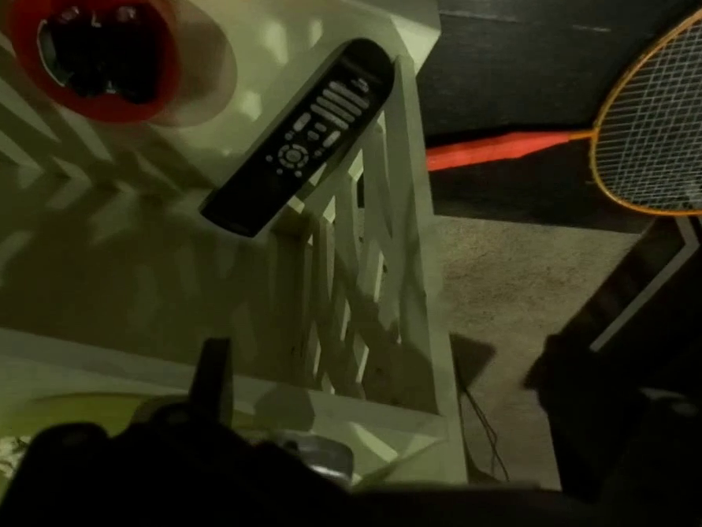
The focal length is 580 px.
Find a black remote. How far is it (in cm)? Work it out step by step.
Pixel: (299, 142)
Edges: (281, 121), (326, 162)
Apparent span = √((326 − 281)² + (162 − 121)²) = 61 px
True span ≈ 5.3 cm
Depth = focal length × true span / apparent span = 580 × 5.3 / 61 = 50.4 cm
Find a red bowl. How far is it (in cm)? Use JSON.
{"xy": [87, 103], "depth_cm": 44.4}
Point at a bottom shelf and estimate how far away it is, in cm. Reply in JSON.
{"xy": [277, 79], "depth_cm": 47.0}
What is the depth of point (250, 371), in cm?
52.8
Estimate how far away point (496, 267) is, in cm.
141.5
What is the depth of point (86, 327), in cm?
49.5
